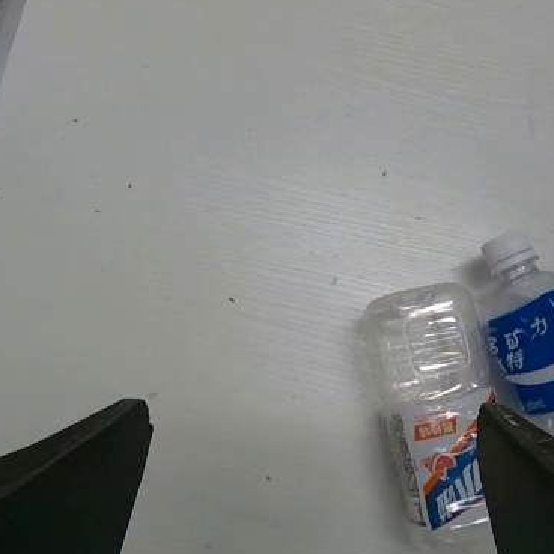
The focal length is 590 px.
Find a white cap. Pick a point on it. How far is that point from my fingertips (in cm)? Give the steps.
Where the fingertips would meet: at (309, 417), depth: about 14.9 cm
White cap: at (511, 247), depth: about 37.4 cm
Forward = object depth - fingertip depth = 37.4 - 14.9 = 22.5 cm
Right of the fingertips: about 12.0 cm
Down from the fingertips: about -8.2 cm
Straight-line distance = sqrt(forward^2 + right^2 + down^2) = sqrt(22.5^2 + 12.0^2 + (-8.2)^2) = 26.8 cm
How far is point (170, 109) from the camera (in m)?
0.409
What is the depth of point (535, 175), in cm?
42.6
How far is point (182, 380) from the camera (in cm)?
39.1
